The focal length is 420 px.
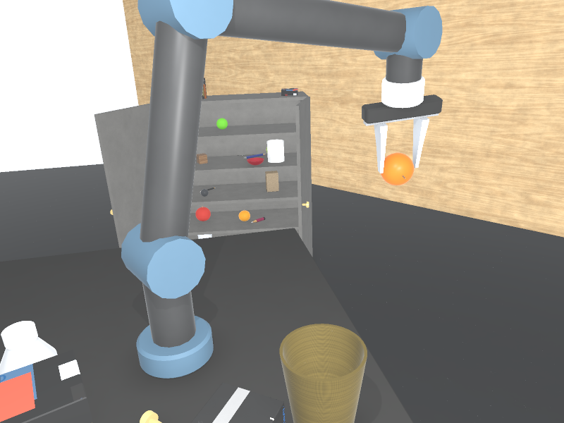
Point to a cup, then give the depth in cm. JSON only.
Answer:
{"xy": [323, 362], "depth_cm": 47.3}

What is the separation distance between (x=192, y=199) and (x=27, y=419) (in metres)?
1.90

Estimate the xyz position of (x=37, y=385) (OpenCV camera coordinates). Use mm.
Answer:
(-182, 130, 316)

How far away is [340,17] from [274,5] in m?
0.10

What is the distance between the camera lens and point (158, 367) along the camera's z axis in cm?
53.4

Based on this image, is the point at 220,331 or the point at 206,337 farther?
the point at 220,331

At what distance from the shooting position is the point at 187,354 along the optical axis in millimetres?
536

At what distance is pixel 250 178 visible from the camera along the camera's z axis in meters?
2.39

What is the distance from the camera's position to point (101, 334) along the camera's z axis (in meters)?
0.64

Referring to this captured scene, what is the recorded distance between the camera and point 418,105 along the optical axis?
730 millimetres

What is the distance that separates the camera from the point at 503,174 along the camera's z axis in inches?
97.74

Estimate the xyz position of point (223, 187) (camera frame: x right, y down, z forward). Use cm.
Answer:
(-31.9, -13.0, 232.9)

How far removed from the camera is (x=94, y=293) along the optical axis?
0.75 m

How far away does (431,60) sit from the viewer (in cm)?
257.8

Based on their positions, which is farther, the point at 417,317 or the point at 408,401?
the point at 417,317

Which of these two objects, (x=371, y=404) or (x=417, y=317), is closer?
(x=371, y=404)

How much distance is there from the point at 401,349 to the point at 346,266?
65.0 cm

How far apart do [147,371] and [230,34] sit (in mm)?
433
